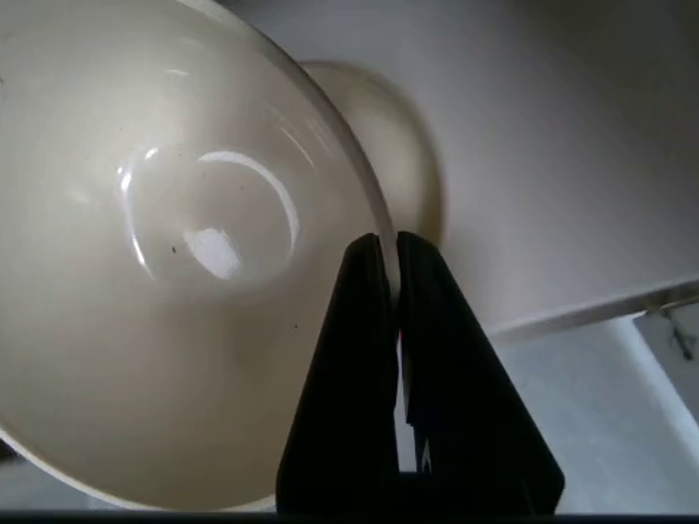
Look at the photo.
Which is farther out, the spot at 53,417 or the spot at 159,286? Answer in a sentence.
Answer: The spot at 159,286 is farther.
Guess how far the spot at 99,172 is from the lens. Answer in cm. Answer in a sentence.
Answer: The camera is 17.7 centimeters from the spot at 99,172.
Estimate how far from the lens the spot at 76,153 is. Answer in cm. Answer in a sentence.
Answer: It's about 17.0 centimeters away.
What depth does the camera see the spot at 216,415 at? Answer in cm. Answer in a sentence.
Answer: It's roughly 17.1 centimeters from the lens.
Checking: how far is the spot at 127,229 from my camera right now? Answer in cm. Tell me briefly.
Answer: Maybe 18.7 centimeters.
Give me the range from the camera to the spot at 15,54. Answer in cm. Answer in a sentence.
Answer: The camera is 13.9 centimeters from the spot at 15,54.
